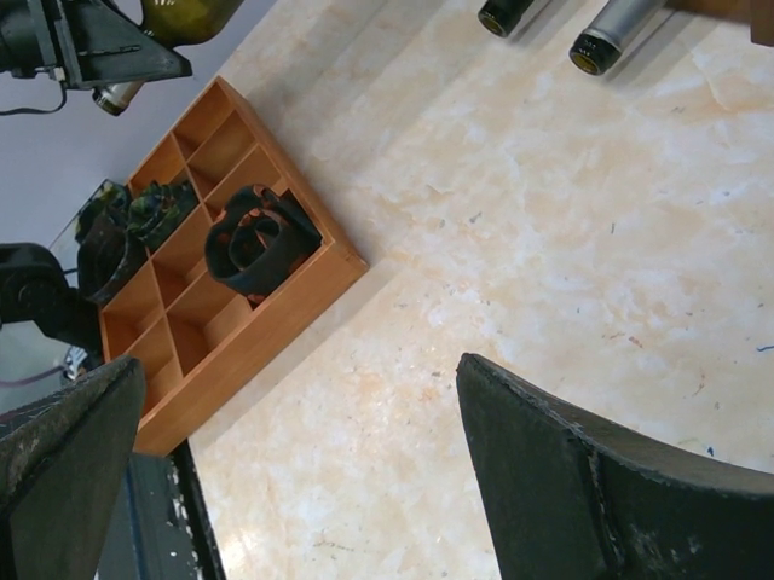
Q1. Which side of the photo is the wine bottle at [594, 53] not on, left or right?
A1. left

Q2. To look directly at the wooden compartment tray at [202, 338], should a person facing the camera head-on turn left or right?
A2. right

Q3. If the wine bottle at [594, 53] must end up exactly halfway across the photo, which way does it travel, left or right?
A3. left

Q4. If the robot grabbed at the view's centre and missed the wooden compartment tray at [202, 338], on which side of the wooden compartment tray at [202, 338] did that attempt land, left or right?
A4. right

